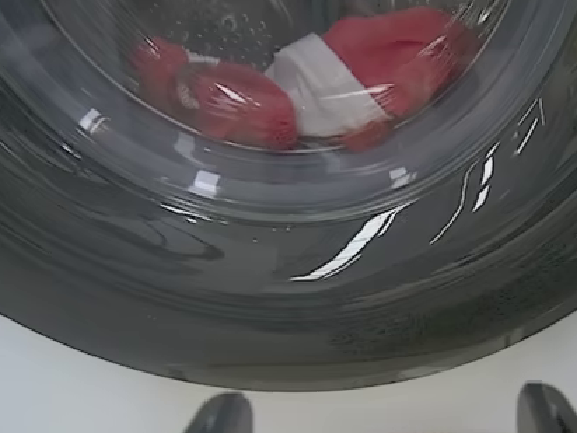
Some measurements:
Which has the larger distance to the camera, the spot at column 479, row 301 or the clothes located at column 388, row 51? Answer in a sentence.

Between the spot at column 479, row 301 and the clothes located at column 388, row 51, the object deeper in the scene is the clothes located at column 388, row 51.

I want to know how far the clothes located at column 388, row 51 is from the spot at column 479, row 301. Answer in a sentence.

The actual distance between the clothes located at column 388, row 51 and the spot at column 479, row 301 is close to 16.8 centimetres.

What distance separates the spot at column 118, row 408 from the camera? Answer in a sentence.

The spot at column 118, row 408 sits 46.4 centimetres from the camera.

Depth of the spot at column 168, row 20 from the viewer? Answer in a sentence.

The spot at column 168, row 20 appears at a camera distance of 44.0 centimetres.

